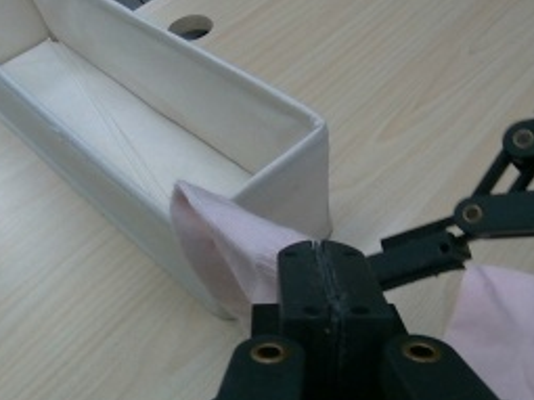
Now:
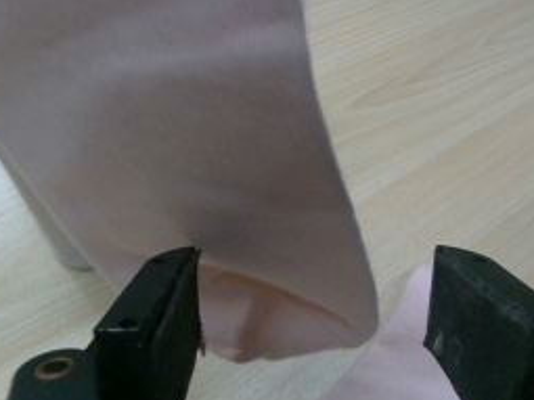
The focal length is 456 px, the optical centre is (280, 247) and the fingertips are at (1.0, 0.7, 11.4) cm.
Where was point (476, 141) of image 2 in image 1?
[481, 151]
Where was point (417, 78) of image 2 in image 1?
[423, 100]
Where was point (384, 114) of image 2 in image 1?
[406, 141]
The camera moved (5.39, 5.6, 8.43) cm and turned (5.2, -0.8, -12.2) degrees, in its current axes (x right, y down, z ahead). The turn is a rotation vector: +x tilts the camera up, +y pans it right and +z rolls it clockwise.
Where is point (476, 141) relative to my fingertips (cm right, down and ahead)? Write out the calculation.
Match in image 1: (481, 151)
Lens distortion: small
With the camera's turn undone = (481, 151) rotated by (-5.2, 0.8, 12.2) degrees = (498, 238)
Parallax in y = 238 - 141 = 97 px
Pixels from centre = 238 - 247 = -9 px
Depth = (focal length × move down - pixels from centre × move ahead) / parallax = (456 × 5.6 - (-9) × 8.43) / 97 = (2553.6 - (-75.87)) / 97 = 2629.47 / 97 = 27.1 cm
Right of the camera = (x - centre x) × depth / focal length = (476 - 280) × 27.1 / 456 = 11.6 cm
Down from the camera = (y - centre y) × depth / focal length = (141 - 247) × 27.1 / 456 = -6.3 cm
From the fingertips = (right, down, depth) - fingertips = (11.6, -6.3, 27.1) - (1.0, 0.7, 11.4) = (10.6, -7.0, 15.7) cm
Between the fingers? no
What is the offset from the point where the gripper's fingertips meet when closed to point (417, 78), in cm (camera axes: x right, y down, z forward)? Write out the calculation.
Match in image 1: (423, 100)
Lens distortion: small
With the camera's turn undone = (423, 100) rotated by (-5.2, 0.8, 12.2) degrees = (450, 177)
Parallax in y = 177 - 78 = 99 px
Pixels from centre = 177 - 247 = -70 px
Depth = (focal length × move down - pixels from centre × move ahead) / parallax = (456 × 5.6 - (-70) × 8.43) / 99 = (2553.6 - (-590.1)) / 99 = 3143.7 / 99 = 31.8 cm
Right of the camera = (x - centre x) × depth / focal length = (417 - 280) × 31.8 / 456 = 9.6 cm
Down from the camera = (y - centre y) × depth / focal length = (78 - 247) × 31.8 / 456 = -11.8 cm
From the fingertips = (right, down, depth) - fingertips = (9.6, -11.8, 31.8) - (1.0, 0.7, 11.4) = (8.6, -12.5, 20.4) cm
Between the fingers? no
